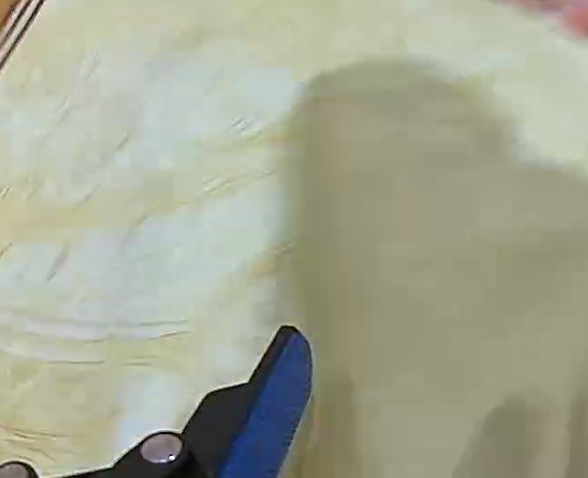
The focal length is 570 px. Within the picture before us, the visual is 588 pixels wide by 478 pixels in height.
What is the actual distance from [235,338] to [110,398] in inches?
1.76

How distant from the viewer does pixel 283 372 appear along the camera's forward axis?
0.353 ft

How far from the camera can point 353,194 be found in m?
0.219

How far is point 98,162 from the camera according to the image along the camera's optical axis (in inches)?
8.21

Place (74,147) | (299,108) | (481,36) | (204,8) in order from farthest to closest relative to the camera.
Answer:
1. (481,36)
2. (204,8)
3. (299,108)
4. (74,147)

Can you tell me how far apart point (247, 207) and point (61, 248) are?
0.230ft

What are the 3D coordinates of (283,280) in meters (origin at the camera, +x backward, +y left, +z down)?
(-0.190, 0.004, 0.014)

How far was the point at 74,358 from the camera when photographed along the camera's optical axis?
16.4 cm

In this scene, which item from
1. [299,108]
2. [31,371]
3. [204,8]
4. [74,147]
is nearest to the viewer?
[31,371]

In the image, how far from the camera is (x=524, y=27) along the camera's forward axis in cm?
34.7

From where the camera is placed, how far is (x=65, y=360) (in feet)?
0.533

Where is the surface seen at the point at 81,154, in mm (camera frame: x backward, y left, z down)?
(-209, 85, -30)

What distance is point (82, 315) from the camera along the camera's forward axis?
0.565 feet

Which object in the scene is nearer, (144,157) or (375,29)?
(144,157)

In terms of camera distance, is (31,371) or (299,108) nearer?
(31,371)

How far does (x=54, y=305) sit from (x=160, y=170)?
67 mm

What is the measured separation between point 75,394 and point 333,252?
0.100m

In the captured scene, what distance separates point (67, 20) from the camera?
0.252 metres

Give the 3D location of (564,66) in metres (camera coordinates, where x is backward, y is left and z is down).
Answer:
(-0.329, -0.174, -0.115)

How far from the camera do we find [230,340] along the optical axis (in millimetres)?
177

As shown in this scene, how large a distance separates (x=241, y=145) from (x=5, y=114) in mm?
105

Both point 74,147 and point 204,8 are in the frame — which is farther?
point 204,8

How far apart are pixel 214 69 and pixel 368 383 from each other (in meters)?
0.158
